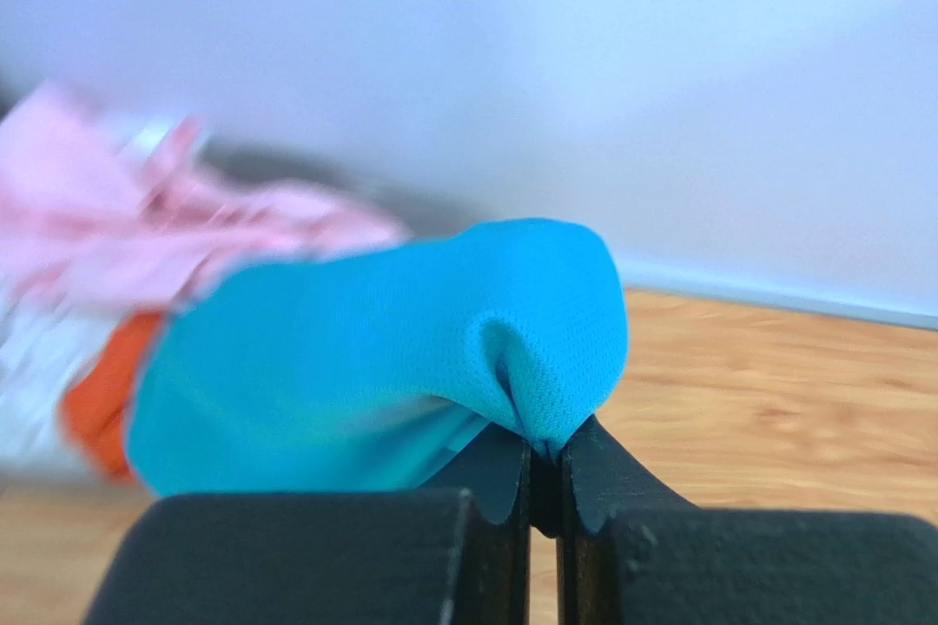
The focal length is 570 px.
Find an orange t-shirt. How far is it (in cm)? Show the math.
Pixel: (98, 404)
Endpoints: (93, 463), (119, 324)
Apparent span = √((119 - 93)² + (463 - 324)²) = 141 px
True span ≈ 10.0 cm
Depth = focal length · true span / apparent span = 570 · 10.0 / 141 = 40.4 cm
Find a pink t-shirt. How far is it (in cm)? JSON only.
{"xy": [144, 234], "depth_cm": 41.4}
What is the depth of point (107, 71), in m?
0.43
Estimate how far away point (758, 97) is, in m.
0.46
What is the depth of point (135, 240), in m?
0.41
